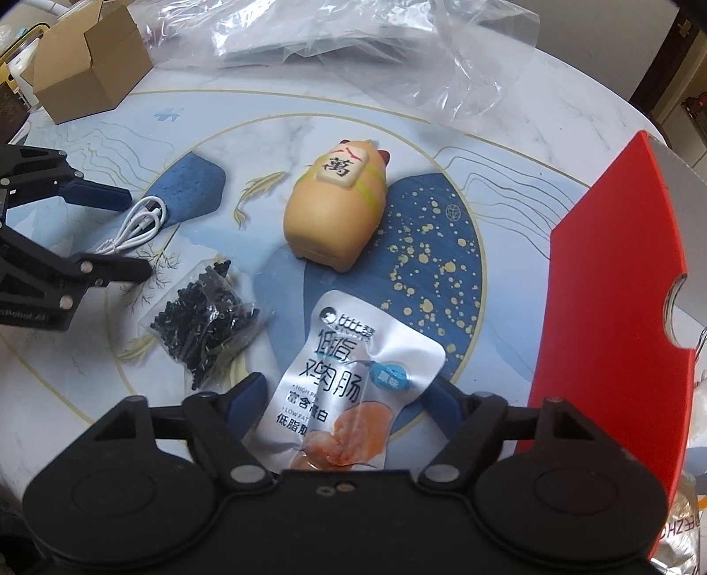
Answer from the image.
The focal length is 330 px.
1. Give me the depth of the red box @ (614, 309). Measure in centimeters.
That's 10.2cm.
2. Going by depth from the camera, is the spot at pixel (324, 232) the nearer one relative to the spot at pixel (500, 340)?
yes
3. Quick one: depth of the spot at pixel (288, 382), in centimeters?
Somewhere near 14.9cm.
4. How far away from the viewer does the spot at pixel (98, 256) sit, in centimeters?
Around 13.1cm.
